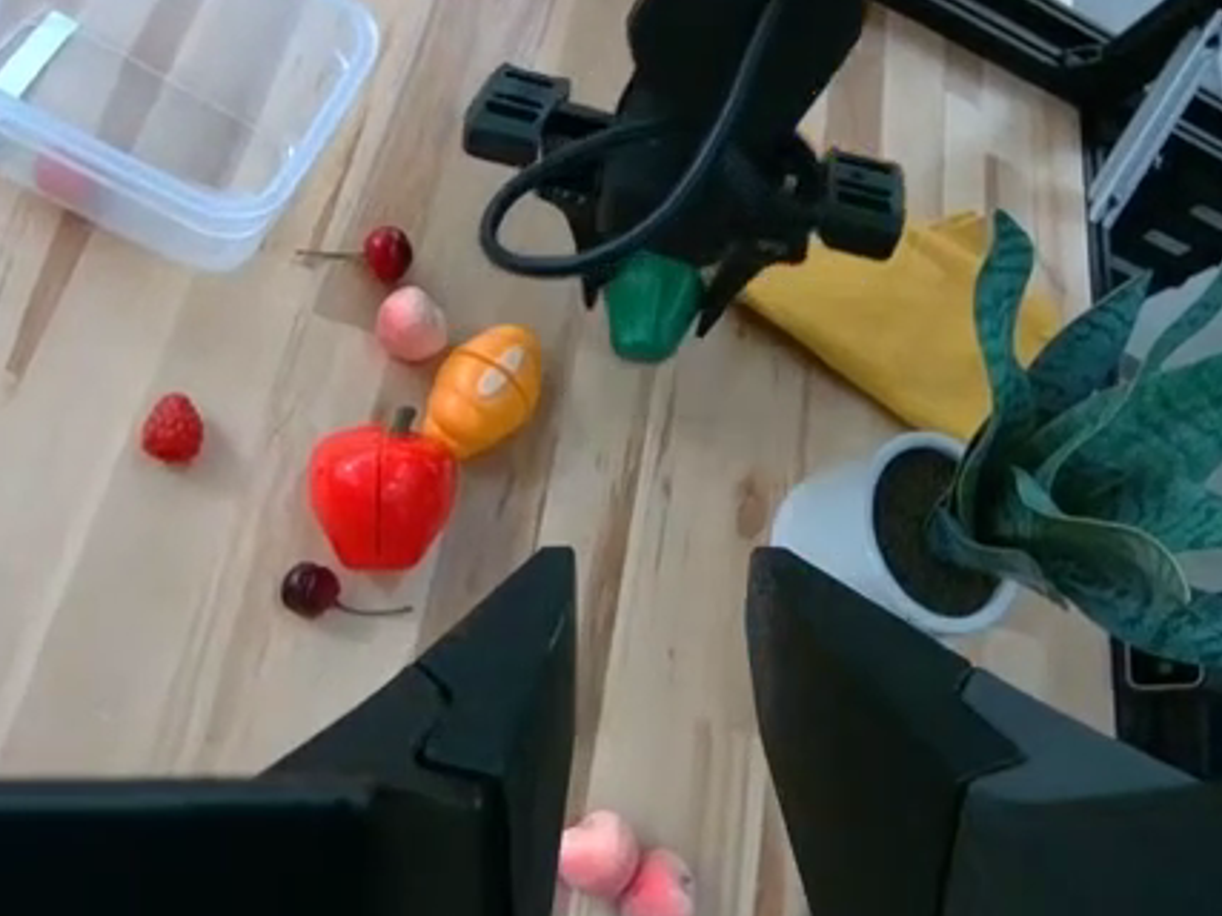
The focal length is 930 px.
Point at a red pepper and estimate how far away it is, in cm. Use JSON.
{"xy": [387, 470], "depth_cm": 35.9}
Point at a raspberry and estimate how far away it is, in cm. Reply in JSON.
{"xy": [176, 425], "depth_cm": 36.3}
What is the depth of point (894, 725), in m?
0.067
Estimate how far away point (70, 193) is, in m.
0.368
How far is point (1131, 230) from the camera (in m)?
0.795
